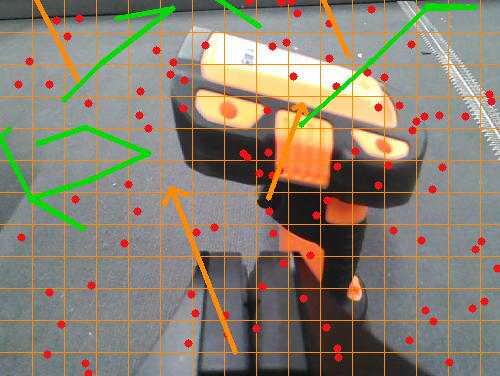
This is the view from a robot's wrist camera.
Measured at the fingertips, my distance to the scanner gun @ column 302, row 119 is six centimetres.
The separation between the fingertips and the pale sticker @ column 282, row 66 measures eight centimetres.
